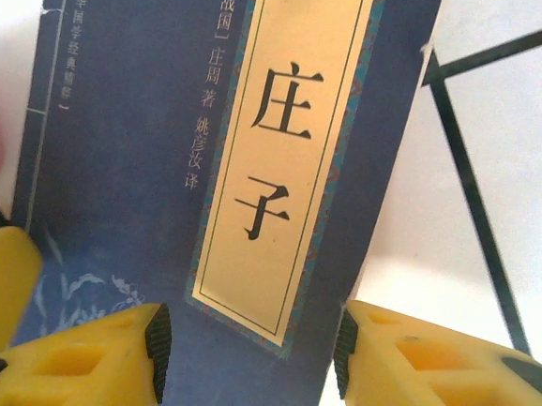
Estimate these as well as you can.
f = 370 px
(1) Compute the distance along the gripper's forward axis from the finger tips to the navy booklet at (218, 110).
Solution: Approx. 3.4 cm.
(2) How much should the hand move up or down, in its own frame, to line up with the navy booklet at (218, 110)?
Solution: 4.5 cm up.
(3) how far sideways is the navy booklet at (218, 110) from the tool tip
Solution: 0.9 cm left.
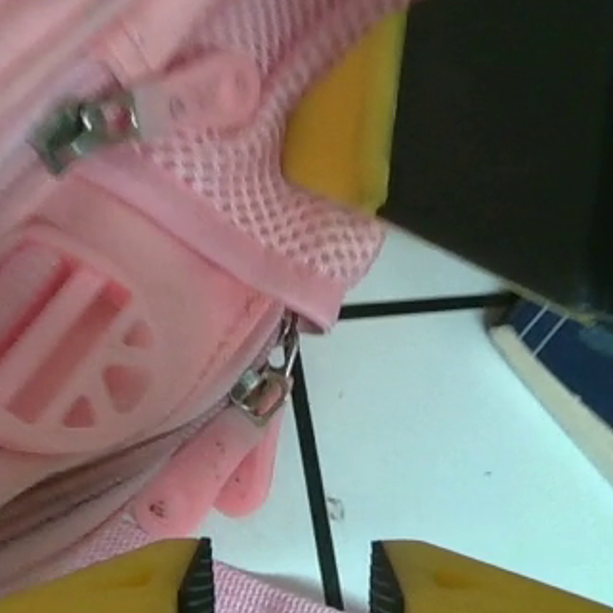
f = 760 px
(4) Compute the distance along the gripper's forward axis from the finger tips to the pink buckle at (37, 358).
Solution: Approx. 3.3 cm.
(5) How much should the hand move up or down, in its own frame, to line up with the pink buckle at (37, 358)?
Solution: 1.1 cm up.
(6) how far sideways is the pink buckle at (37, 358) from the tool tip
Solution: 4.0 cm left.
